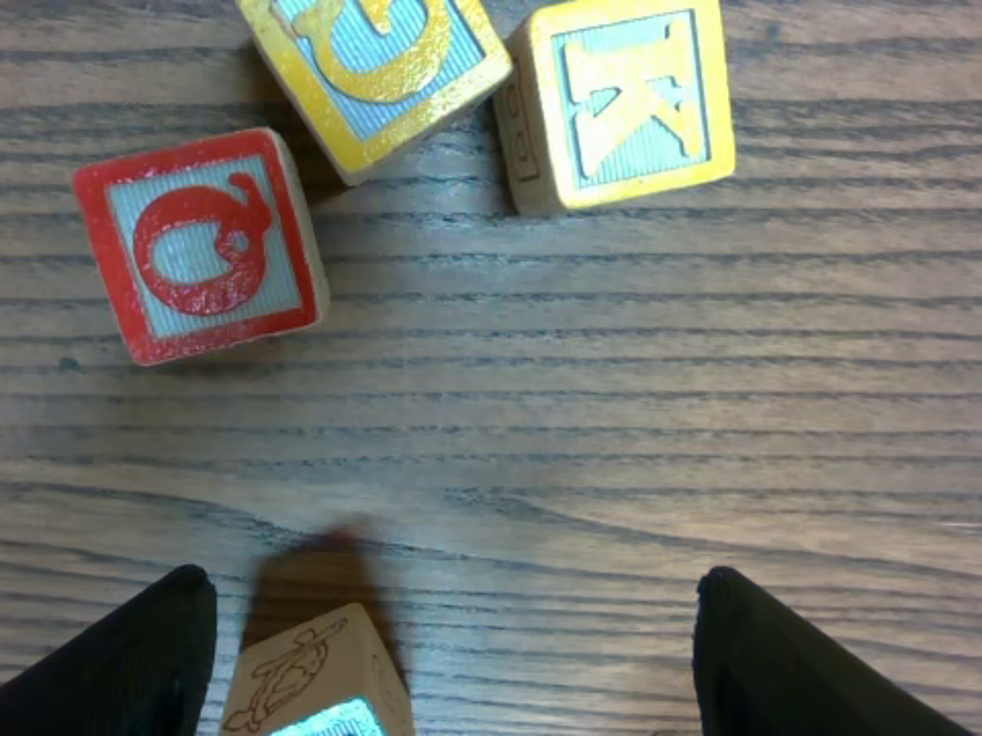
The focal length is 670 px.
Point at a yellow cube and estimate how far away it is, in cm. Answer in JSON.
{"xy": [614, 99], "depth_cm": 9.9}
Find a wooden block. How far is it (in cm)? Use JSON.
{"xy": [195, 207], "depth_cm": 9.5}
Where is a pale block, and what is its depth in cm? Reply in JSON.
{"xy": [314, 685], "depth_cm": 12.1}
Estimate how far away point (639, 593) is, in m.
0.153
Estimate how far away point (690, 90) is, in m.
0.100
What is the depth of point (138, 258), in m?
0.096
